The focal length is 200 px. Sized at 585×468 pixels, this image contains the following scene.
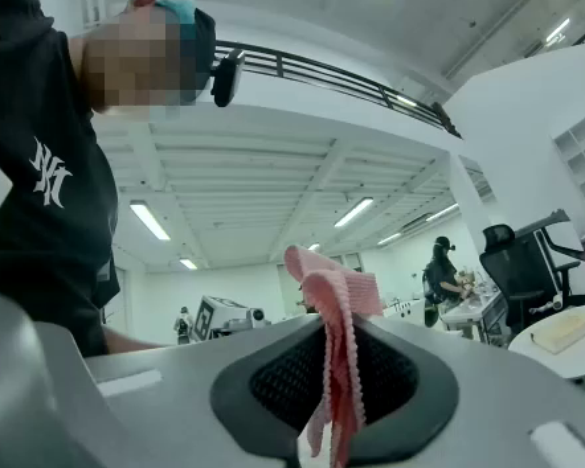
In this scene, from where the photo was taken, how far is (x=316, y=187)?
2691 millimetres

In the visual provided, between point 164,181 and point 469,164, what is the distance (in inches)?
175.15

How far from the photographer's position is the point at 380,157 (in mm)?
2463

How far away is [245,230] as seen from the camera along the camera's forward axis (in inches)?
166.09

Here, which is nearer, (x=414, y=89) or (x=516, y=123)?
(x=516, y=123)

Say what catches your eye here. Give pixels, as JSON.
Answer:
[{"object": "cloth", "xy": [338, 361]}]

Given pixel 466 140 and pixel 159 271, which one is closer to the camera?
pixel 466 140

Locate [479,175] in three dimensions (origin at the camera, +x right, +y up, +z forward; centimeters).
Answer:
(398.9, 121.4, 297.6)

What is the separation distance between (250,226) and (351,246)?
4258mm

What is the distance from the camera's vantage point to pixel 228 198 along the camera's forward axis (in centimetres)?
294.7

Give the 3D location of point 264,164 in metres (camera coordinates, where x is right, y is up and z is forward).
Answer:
(-0.358, 0.819, 2.325)

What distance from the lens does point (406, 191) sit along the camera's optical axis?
10.925 ft

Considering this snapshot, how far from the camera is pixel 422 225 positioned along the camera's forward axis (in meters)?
5.436

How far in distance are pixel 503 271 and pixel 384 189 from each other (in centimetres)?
271.5

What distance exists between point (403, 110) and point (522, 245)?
253.4 cm

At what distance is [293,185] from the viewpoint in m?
2.886

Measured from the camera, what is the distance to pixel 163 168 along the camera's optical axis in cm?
206.3

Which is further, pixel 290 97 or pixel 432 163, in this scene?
pixel 432 163
